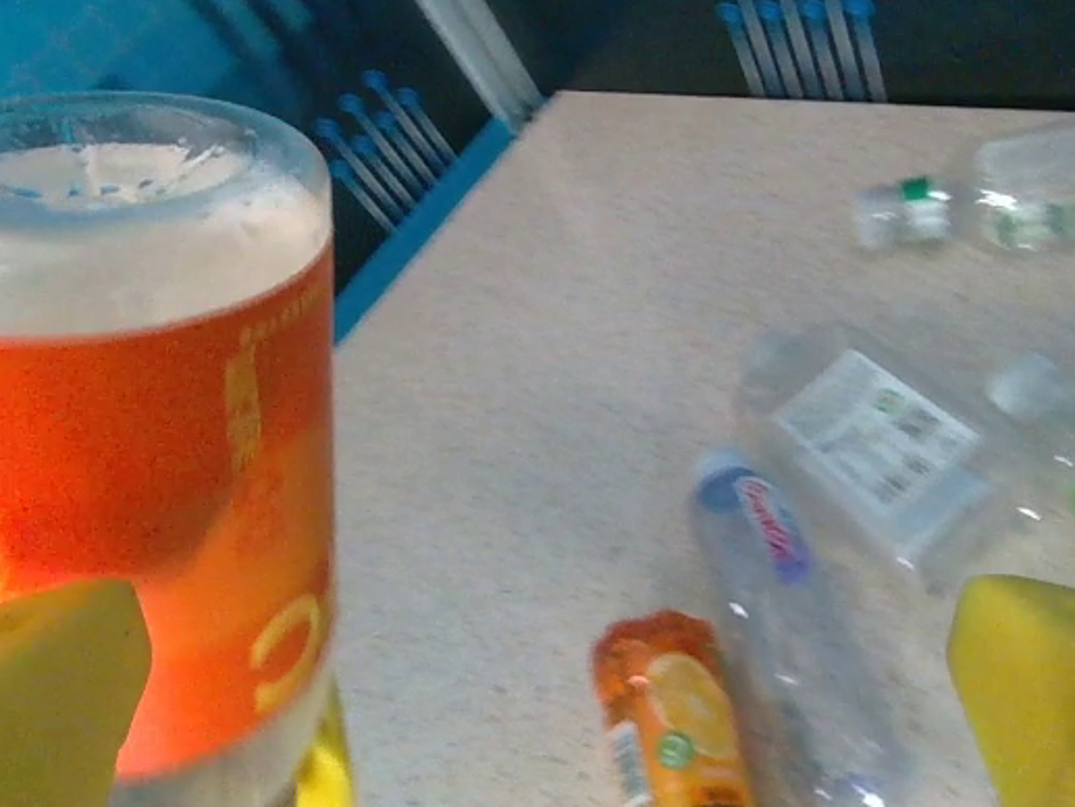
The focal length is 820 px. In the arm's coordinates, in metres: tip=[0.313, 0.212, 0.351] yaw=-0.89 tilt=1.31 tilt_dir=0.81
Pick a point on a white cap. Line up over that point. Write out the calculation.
White cap: at (1032, 385)
Where the gripper would land: below the image
Offset right in the image ≈ 0.119 m
Offset up in the image ≈ 0.217 m
Image right, in the arm's axes = (cos(yaw), sin(yaw)) = (cos(-0.89), sin(-0.89)) = (0.629, -0.777)
Image up, in the arm's axes = (-sin(yaw), cos(yaw)) = (0.777, 0.629)
Move = offset right × image right + offset up × image up = 0.119 × (0.629, -0.777) + 0.217 × (0.777, 0.629) = (0.243, 0.044) m
Target = tip + move = (0.313, 0.212) + (0.243, 0.044) = (0.556, 0.256) m
Distance to move = √(0.243² + 0.044²) = 0.247 m
Lined up before moving (within 0.02 m)? 0.247 ≥ 0.02, so no
